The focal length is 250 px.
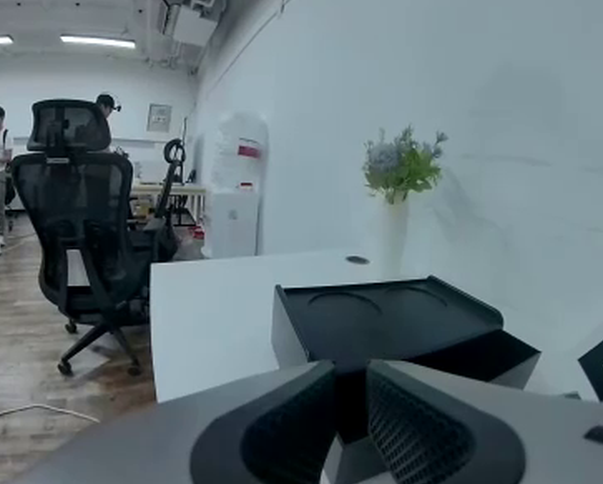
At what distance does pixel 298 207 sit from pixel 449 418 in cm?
113.9

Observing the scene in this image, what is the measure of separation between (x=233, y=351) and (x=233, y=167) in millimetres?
1402

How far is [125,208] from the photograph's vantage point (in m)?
0.941

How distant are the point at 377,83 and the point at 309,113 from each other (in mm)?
428

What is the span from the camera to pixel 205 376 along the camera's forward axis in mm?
242

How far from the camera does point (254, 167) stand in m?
1.551

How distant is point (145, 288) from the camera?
124.4 centimetres

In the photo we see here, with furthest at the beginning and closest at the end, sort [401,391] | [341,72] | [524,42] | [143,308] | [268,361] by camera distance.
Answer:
[143,308] > [341,72] > [524,42] > [268,361] > [401,391]

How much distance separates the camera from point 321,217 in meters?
1.006

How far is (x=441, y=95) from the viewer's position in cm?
52.6

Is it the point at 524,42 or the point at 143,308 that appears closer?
the point at 524,42

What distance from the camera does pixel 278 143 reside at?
137.0 centimetres

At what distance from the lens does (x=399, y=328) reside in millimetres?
225

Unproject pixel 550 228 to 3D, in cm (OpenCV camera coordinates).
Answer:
(46.5, -2.6, 33.2)

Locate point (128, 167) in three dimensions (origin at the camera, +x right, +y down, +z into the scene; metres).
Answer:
(-0.654, -0.273, 0.859)

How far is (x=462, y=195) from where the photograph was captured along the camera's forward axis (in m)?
0.497

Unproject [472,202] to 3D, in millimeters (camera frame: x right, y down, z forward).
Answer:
(381, -92, 476)

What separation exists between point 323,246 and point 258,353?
73.9 centimetres

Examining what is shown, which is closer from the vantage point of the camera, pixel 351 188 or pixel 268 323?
pixel 268 323

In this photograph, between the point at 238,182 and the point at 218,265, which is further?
the point at 238,182

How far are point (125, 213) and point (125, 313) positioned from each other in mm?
728

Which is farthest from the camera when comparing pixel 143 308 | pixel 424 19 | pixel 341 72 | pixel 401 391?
pixel 143 308

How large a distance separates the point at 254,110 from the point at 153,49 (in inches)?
160.54
